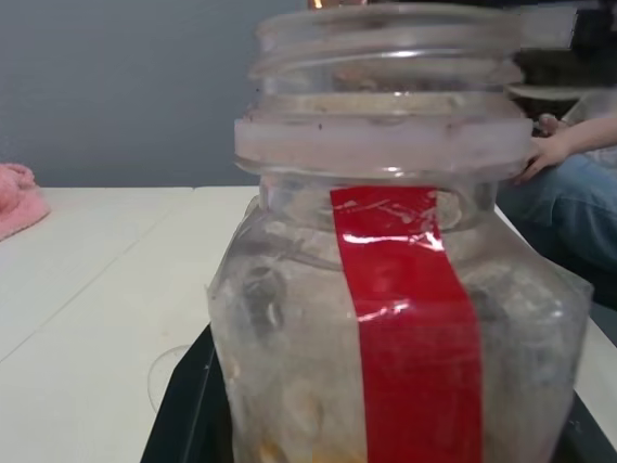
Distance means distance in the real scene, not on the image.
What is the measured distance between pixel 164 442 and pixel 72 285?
0.37 meters

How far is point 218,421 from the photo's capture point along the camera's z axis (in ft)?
0.20

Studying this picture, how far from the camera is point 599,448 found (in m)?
0.06

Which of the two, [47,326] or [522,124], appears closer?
[522,124]

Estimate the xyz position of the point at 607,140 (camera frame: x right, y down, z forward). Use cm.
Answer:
(62.6, -19.1, 88.4)

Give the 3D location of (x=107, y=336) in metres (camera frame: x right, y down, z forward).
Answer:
(-0.143, 0.075, 0.302)

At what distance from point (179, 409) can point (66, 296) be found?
34.9 cm

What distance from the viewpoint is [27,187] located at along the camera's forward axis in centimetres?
57.5

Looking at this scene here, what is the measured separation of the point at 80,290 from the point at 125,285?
0.04 m

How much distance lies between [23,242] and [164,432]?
19.53 inches

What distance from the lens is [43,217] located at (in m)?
0.53

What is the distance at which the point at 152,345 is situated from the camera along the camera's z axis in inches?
11.47

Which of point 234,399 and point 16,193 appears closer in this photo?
point 234,399

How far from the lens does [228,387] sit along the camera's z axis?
0.208 feet

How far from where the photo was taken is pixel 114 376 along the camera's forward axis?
0.864 feet

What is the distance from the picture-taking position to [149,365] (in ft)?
0.89

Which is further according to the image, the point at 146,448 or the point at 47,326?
the point at 47,326

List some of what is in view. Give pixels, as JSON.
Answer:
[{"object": "red label strip", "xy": [416, 336]}, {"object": "bottle", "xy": [398, 306]}]
